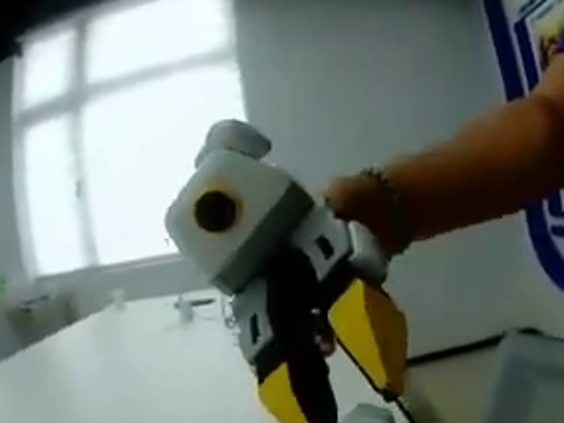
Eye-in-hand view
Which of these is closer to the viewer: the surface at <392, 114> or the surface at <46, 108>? The surface at <392, 114> is closer to the camera.
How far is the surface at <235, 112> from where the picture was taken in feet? Maybe 8.6 ft.
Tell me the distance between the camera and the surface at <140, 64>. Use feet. It's roughly 9.0 ft from the lens.
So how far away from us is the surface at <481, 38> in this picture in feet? It's 7.8 ft away.
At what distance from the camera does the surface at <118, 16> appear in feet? I'd estimate 9.2 ft.
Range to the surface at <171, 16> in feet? It's roughly 8.9 ft from the lens.
